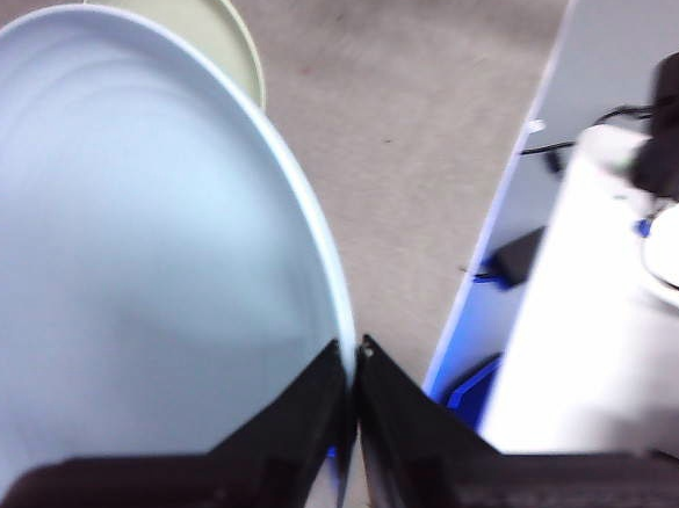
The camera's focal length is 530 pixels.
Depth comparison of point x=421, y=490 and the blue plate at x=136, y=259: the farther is the blue plate at x=136, y=259.
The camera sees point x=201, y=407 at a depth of 17.9 cm.
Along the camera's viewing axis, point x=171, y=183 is 16.7 cm out.
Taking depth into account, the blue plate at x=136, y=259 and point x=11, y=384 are 8.6 cm apart.
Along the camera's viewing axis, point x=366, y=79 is 59.1 cm out.
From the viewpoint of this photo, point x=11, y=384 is 21.3 cm away.
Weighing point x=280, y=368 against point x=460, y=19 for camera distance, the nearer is point x=280, y=368.
